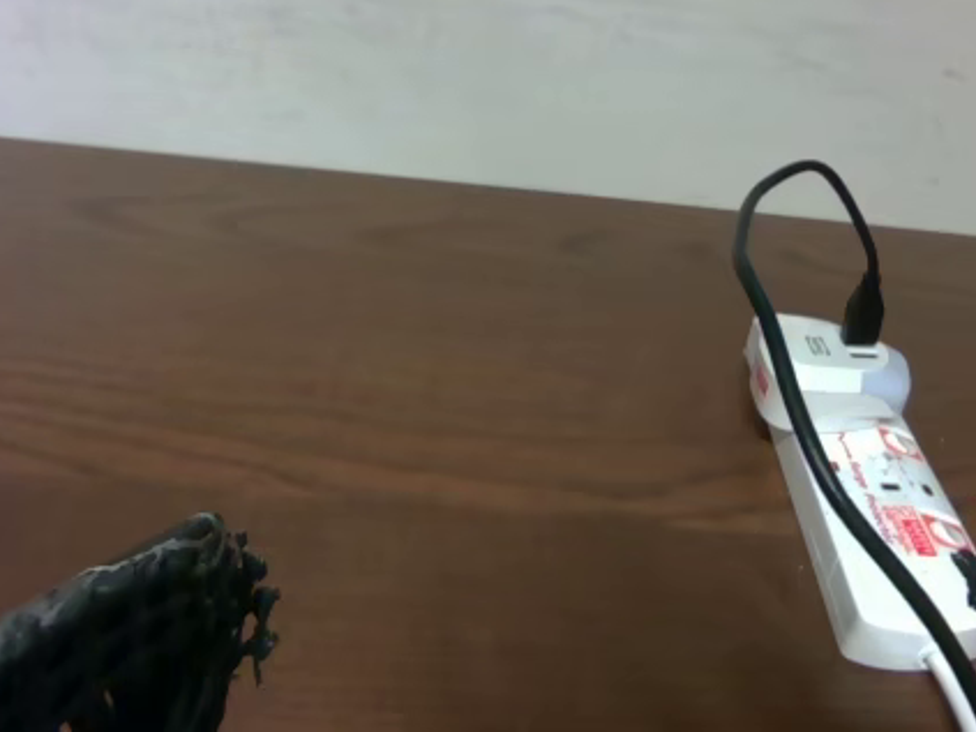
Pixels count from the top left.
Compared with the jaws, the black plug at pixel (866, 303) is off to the right.
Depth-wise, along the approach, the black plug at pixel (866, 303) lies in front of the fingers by 9.7 in.
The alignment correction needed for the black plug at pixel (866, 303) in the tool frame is 4.8 in right and 2.7 in down.
